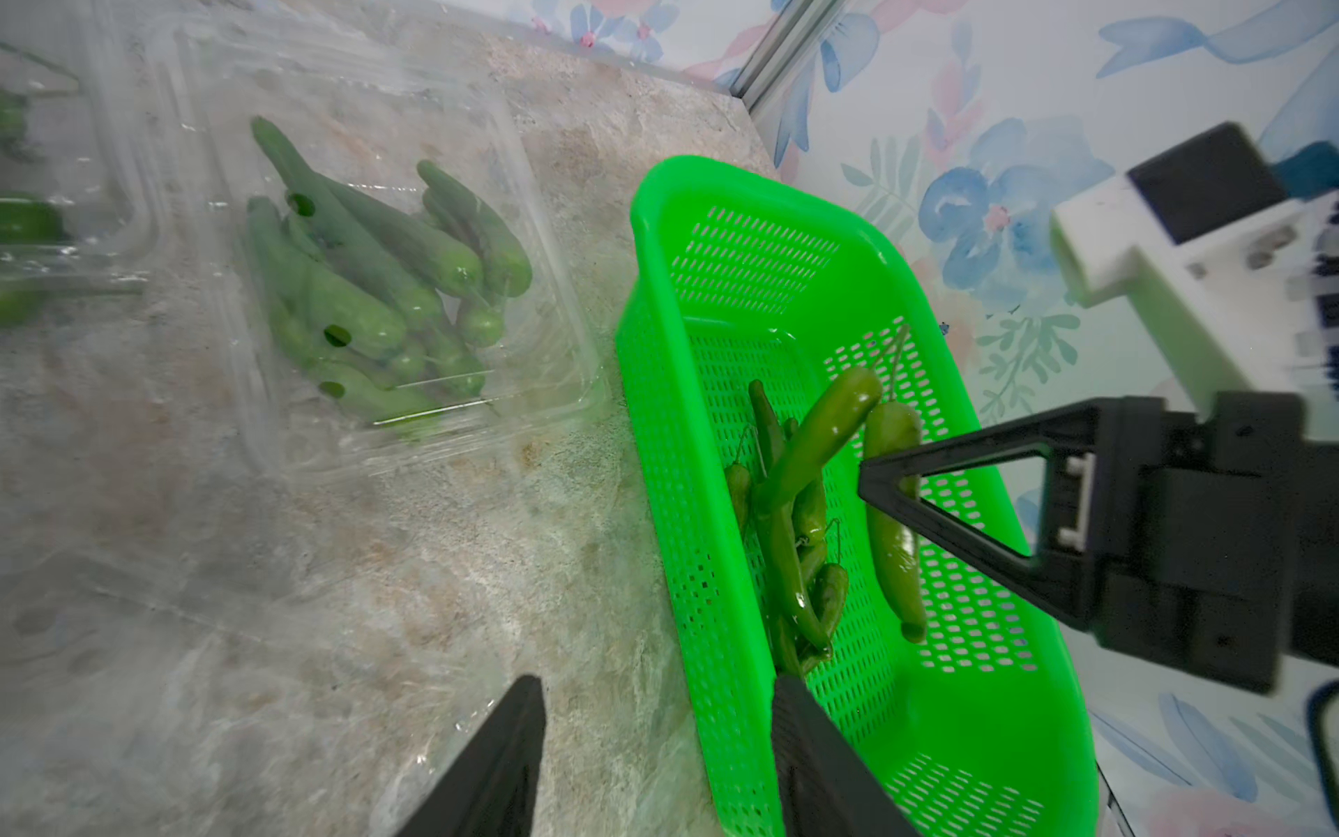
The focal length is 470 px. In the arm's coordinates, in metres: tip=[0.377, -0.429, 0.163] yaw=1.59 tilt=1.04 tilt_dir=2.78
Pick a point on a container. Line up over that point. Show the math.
Container: pixel (369, 114)
Where the gripper would land: (484, 682)
Offset right in the image ≈ -0.106 m
Offset up in the image ≈ 0.268 m
Image right, in the arm's axes = (cos(yaw), sin(yaw)) = (cos(1.59), sin(1.59)) = (-0.019, 1.000)
Image up, in the arm's axes = (-sin(yaw), cos(yaw)) = (-1.000, -0.019)
Move = offset right × image right + offset up × image up = -0.106 × (-0.019, 1.000) + 0.268 × (-1.000, -0.019) = (-0.266, -0.111) m
Target = tip + move = (0.377, -0.429) + (-0.266, -0.111) = (0.111, -0.540) m
Distance to move = √((-0.266)² + (-0.111)²) = 0.288 m
Lined up already (within 0.02 m)? 0.288 ≥ 0.02, so no
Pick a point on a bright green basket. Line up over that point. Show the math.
Bright green basket: pixel (774, 291)
Where the gripper would land: (484, 682)
Offset right in the image ≈ 0.173 m
Offset up in the image ≈ 0.254 m
Image right, in the arm's axes = (cos(yaw), sin(yaw)) = (cos(1.59), sin(1.59)) = (-0.019, 1.000)
Image up, in the arm's axes = (-sin(yaw), cos(yaw)) = (-1.000, -0.019)
Move = offset right × image right + offset up × image up = 0.173 × (-0.019, 1.000) + 0.254 × (-1.000, -0.019) = (-0.257, 0.168) m
Target = tip + move = (0.377, -0.429) + (-0.257, 0.168) = (0.120, -0.261) m
Distance to move = √((-0.257)² + 0.168²) = 0.307 m
Lined up already (within 0.02 m)? 0.307 ≥ 0.02, so no
